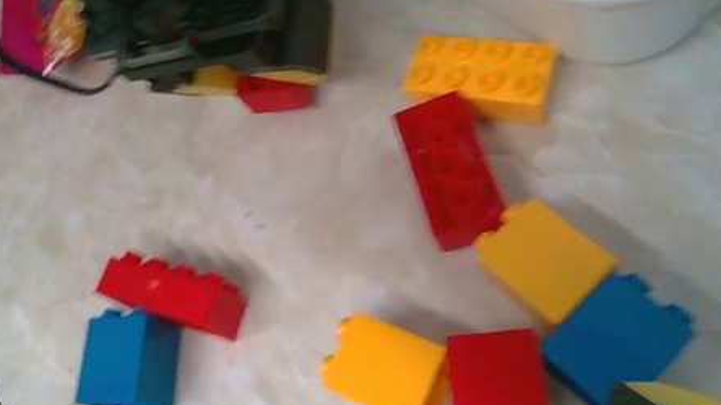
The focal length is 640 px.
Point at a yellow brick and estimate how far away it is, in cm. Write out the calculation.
Location: (546, 261)
Edge pixels: (504, 223), (587, 295)
Span in pixels = √((587 - 504)² + (295 - 223)²) = 110 px
Physical span ≈ 3.8 cm
Distance = focal length × physical span / span in pixels = 640 × 3.8 / 110 = 22.1 cm
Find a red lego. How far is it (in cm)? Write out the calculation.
Location: (458, 191)
Edge pixels: (416, 183), (485, 160)
Span in pixels = √((485 - 416)² + (183 - 160)²) = 73 px
Physical span ≈ 3.0 cm
Distance = focal length × physical span / span in pixels = 640 × 3.0 / 73 = 26.3 cm
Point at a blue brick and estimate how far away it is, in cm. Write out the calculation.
Location: (621, 337)
Edge pixels: (572, 388), (654, 305)
Span in pixels = √((654 - 572)² + (388 - 305)²) = 117 px
Physical span ≈ 3.9 cm
Distance = focal length × physical span / span in pixels = 640 × 3.9 / 117 = 21.3 cm
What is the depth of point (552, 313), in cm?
22.2
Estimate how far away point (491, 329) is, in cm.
25.8
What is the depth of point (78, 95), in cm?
41.1
